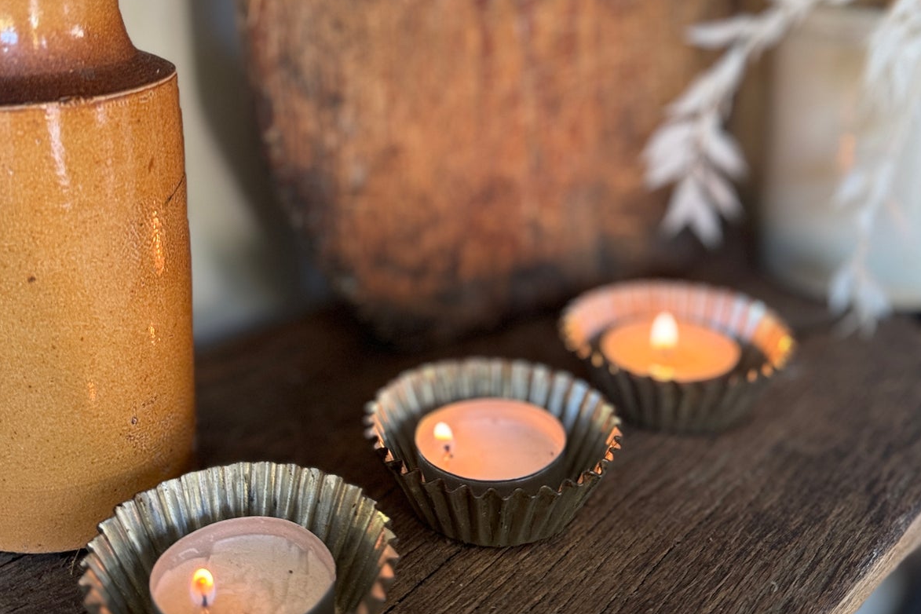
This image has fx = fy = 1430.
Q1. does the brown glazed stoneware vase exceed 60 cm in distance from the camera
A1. Nope

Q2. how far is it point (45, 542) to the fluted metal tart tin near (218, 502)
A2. Roughly 3.9 cm

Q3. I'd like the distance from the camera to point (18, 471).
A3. Roughly 30.6 cm

